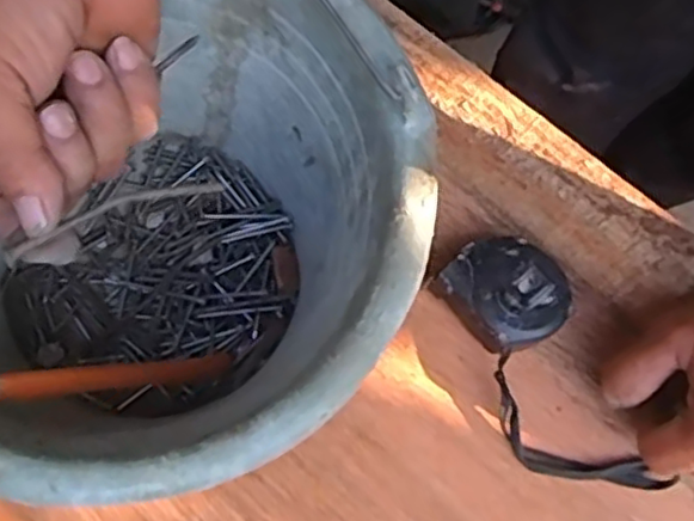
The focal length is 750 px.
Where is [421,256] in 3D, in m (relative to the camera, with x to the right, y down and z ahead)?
(0.028, -0.002, 0.285)

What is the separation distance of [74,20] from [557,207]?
0.872ft

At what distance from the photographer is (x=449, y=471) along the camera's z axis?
1.369 feet

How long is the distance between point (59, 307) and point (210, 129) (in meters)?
0.13

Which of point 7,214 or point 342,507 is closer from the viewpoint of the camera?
point 7,214

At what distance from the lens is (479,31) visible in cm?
108.7

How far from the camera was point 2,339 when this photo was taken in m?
0.39

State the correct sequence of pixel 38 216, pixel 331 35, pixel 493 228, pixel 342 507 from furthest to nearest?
pixel 493 228 → pixel 342 507 → pixel 331 35 → pixel 38 216

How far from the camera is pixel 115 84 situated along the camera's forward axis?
29.4 cm

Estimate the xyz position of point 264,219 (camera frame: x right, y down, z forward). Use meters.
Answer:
(-0.047, -0.024, 0.429)

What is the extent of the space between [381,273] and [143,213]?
0.674 feet

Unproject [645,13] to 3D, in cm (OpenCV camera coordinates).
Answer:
(21.4, -17.7, 55.2)

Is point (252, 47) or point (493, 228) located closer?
point (252, 47)

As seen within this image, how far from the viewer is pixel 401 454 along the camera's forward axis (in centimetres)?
41.5

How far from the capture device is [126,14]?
0.29 metres

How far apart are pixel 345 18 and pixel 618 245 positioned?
0.643 feet

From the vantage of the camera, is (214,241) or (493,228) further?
(493,228)

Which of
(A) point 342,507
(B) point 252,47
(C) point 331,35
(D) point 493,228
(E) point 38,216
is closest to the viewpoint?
(E) point 38,216

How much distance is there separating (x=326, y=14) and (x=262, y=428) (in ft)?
0.57

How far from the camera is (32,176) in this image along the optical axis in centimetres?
26.9

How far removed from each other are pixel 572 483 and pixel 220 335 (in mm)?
210

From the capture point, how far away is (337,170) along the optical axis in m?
0.35

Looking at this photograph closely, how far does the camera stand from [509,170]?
1.384ft
